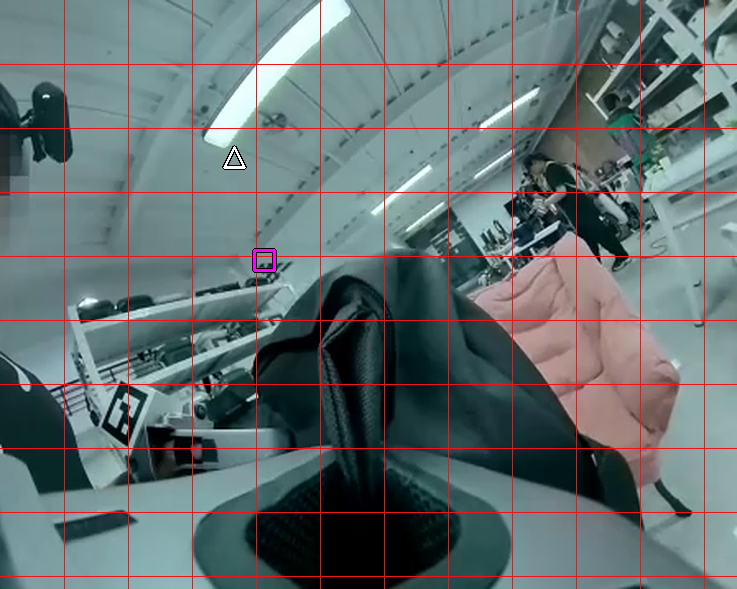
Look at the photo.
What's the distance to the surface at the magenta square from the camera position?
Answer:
3.51 m
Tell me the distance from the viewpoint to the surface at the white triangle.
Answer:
2.05 m
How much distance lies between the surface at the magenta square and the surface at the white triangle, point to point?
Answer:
1.70 m
